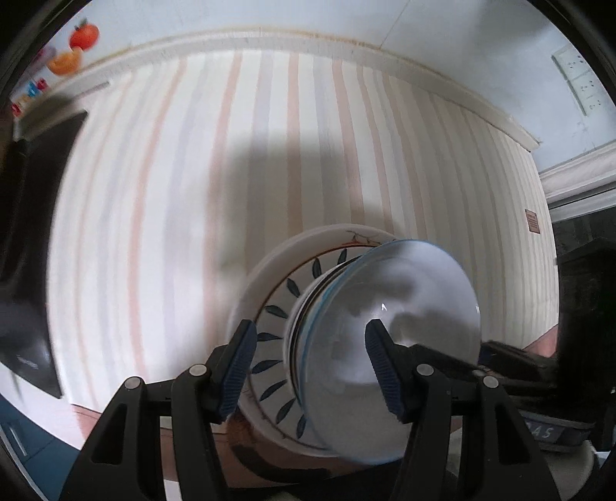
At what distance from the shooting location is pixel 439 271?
0.115m

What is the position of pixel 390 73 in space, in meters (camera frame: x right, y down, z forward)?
(0.129, -0.302, 0.269)

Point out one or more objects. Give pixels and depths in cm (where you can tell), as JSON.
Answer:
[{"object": "leaf-patterned plate", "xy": [277, 308], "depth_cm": 16.5}, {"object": "striped tablecloth", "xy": [269, 135], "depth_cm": 22.1}, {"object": "clear glass bowl", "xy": [404, 308]}, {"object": "black appliance", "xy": [31, 230]}]

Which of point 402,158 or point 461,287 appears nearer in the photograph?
point 461,287

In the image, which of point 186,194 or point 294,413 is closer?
point 294,413

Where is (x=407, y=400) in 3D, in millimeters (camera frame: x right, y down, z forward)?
(32, 45, 63)

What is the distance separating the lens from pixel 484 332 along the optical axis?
0.853 feet

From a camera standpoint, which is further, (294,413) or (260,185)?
(260,185)

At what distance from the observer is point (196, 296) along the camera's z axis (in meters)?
0.191

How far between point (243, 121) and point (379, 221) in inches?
7.21

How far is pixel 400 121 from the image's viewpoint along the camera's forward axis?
263mm

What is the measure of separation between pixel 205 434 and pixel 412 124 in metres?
0.369

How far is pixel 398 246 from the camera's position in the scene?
0.380 feet

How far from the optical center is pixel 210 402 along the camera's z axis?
0.061 m

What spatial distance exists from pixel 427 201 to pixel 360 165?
94mm

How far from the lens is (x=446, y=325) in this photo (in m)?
0.118

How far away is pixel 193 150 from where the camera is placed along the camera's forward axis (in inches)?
8.00

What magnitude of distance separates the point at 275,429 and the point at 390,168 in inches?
11.34
